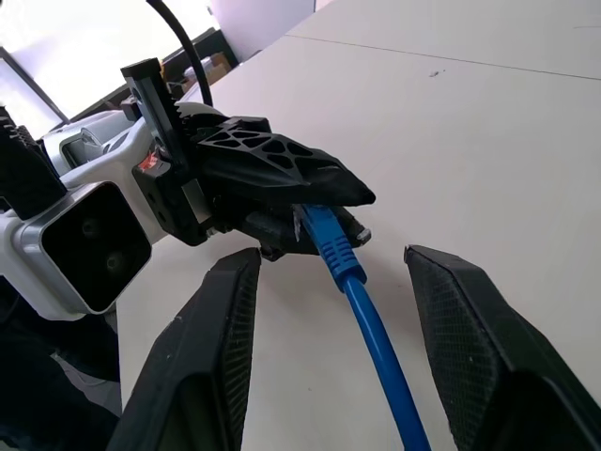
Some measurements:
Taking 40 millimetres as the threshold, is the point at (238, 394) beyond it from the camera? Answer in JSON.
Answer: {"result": true}
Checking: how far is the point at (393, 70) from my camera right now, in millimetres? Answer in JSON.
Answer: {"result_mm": 384}
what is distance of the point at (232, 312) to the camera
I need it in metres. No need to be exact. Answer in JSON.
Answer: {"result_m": 0.07}
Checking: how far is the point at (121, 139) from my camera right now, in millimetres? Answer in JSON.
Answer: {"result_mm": 192}
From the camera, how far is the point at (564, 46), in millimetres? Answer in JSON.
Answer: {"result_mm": 282}
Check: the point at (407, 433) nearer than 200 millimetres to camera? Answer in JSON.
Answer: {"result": true}
